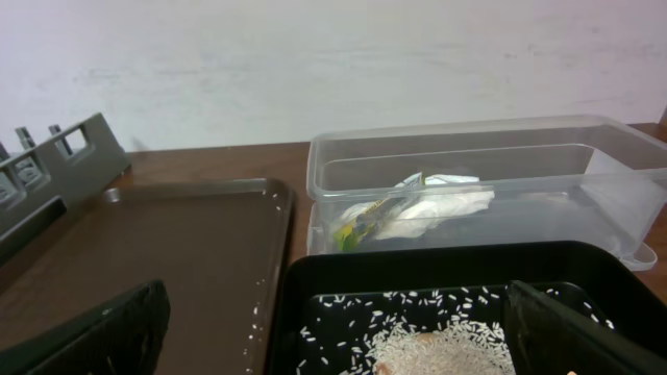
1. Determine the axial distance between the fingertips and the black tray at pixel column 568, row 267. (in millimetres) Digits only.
161
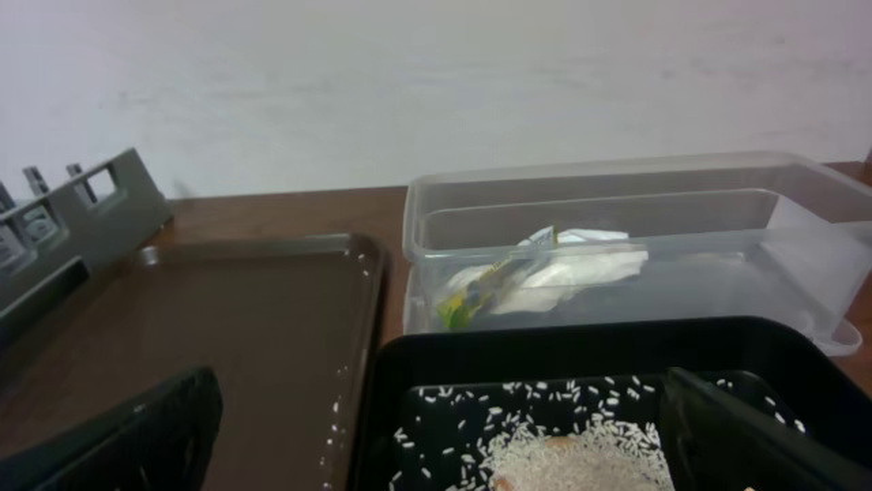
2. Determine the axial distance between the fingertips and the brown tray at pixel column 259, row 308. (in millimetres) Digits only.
262
